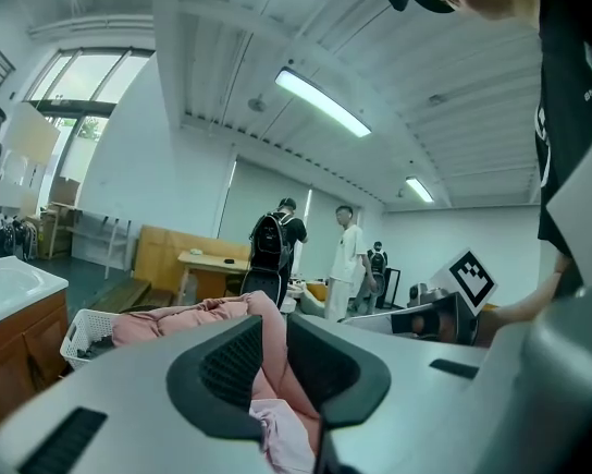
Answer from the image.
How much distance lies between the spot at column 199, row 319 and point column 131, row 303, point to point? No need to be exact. 1.6 meters
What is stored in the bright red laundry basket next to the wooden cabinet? The basket is white, not red.
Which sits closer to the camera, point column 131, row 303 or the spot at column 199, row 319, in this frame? the spot at column 199, row 319
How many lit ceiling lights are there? Two lights.
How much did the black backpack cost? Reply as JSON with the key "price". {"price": "can't tell from the photo"}
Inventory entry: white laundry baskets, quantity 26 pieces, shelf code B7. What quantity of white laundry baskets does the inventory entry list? The entry lists 26 pieces.
